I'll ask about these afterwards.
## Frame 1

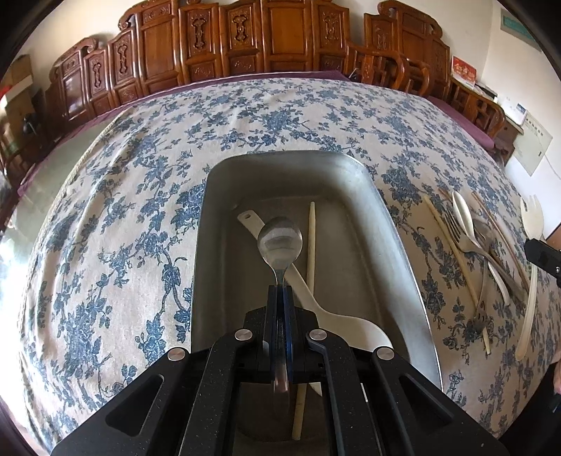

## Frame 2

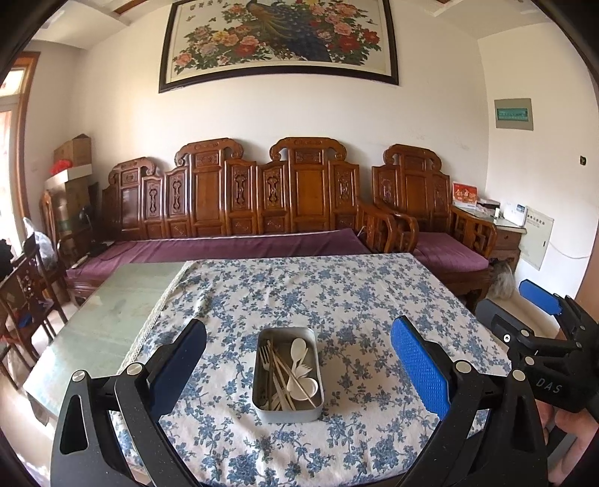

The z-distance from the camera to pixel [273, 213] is 1.53 meters.
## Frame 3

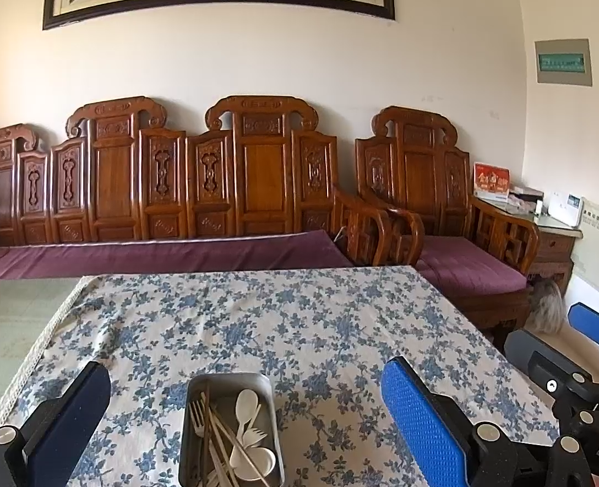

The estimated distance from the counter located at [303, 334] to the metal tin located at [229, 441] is 0.31 meters.
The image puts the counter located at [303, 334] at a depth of 0.68 meters.
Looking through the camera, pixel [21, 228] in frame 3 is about 1.31 meters away.
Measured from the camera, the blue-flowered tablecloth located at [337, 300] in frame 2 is 0.68 meters away.
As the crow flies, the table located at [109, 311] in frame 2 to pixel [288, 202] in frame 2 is 1.24 meters.
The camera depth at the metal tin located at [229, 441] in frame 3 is 0.39 meters.
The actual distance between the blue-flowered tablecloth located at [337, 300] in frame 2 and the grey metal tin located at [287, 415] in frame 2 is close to 0.41 meters.
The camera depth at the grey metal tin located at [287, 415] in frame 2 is 0.32 meters.
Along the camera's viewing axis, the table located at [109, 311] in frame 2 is 0.57 meters out.
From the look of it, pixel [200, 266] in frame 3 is 1.20 meters from the camera.
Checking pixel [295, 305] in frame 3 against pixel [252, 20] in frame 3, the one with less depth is pixel [295, 305] in frame 3.
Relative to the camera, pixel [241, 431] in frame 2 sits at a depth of 0.31 meters.
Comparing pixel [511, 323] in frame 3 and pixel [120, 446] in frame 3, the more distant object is pixel [511, 323] in frame 3.
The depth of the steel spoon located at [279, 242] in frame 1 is 0.14 meters.
